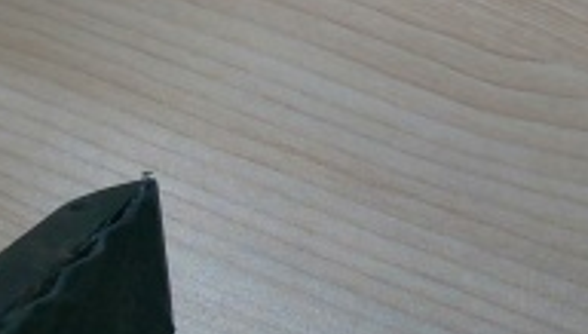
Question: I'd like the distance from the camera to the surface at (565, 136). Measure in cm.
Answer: 14.8

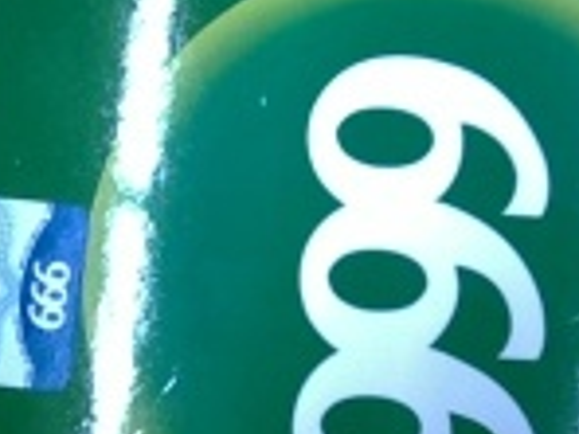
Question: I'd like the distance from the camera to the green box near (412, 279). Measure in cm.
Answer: 7.4

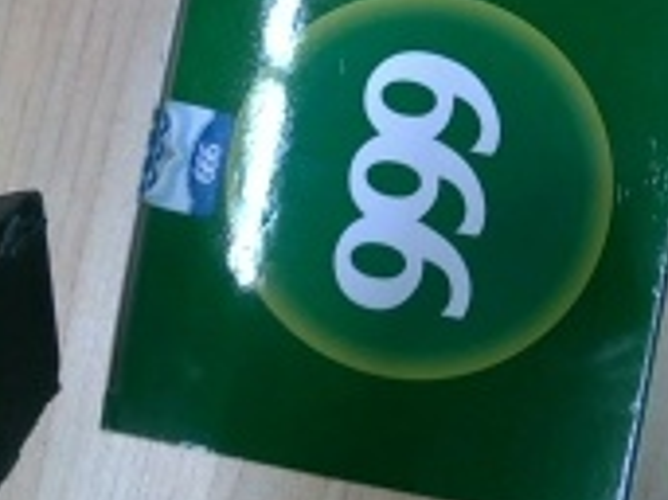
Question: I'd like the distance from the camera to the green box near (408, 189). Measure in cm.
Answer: 11.9

